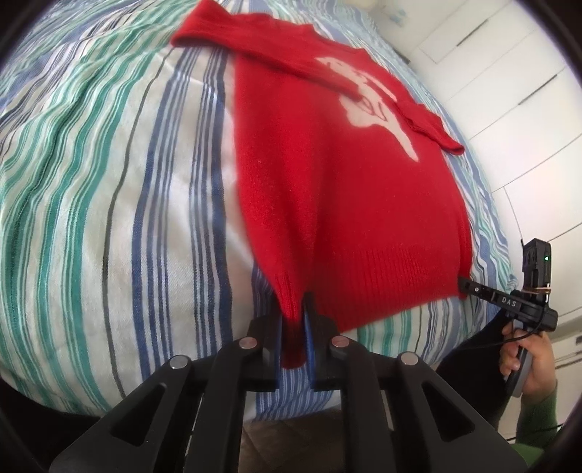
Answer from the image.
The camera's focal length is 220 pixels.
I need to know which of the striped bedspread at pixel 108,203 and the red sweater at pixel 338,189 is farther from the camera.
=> red sweater
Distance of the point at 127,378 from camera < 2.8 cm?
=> No.
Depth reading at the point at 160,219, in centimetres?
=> 9.2
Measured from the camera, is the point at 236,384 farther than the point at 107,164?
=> No.
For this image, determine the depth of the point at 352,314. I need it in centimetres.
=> 12.6
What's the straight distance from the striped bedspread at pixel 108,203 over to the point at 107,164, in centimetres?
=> 2.5
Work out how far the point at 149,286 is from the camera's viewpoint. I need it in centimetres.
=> 8.0
